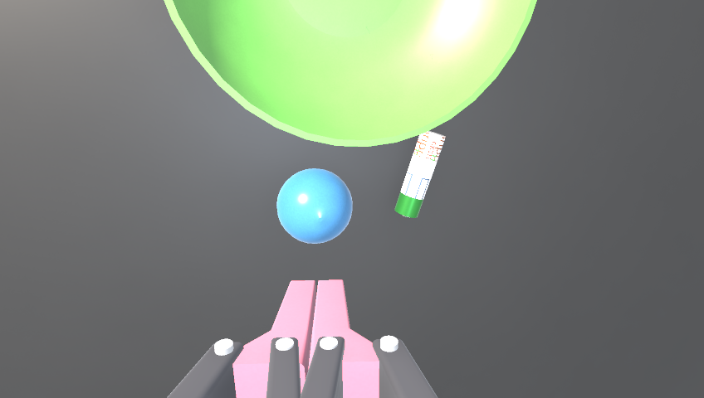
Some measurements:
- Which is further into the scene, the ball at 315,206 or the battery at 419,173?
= battery
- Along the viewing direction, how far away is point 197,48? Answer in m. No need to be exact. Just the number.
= 0.16
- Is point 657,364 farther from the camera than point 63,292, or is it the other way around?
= point 657,364
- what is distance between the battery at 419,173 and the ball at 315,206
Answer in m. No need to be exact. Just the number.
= 0.07
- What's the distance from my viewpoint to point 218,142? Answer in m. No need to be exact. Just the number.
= 0.22
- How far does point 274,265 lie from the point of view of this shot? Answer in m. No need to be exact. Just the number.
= 0.25
